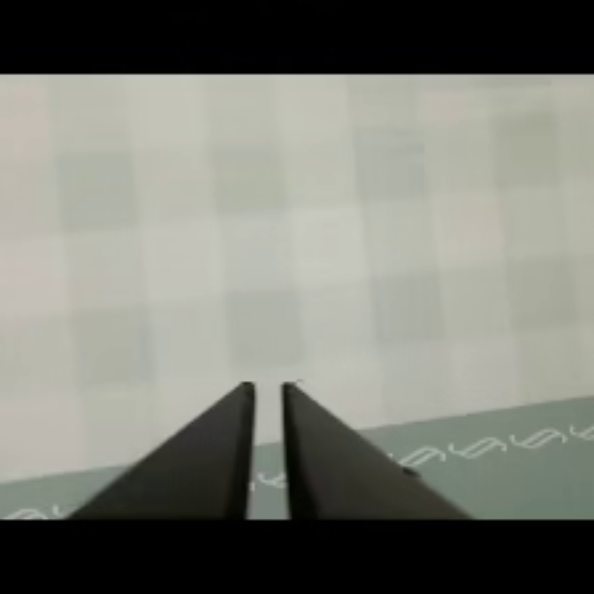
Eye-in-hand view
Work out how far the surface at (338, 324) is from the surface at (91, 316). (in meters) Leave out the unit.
0.127

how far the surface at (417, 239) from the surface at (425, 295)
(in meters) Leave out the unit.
0.030

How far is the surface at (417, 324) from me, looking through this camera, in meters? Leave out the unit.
0.343

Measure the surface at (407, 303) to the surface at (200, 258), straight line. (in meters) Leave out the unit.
0.113

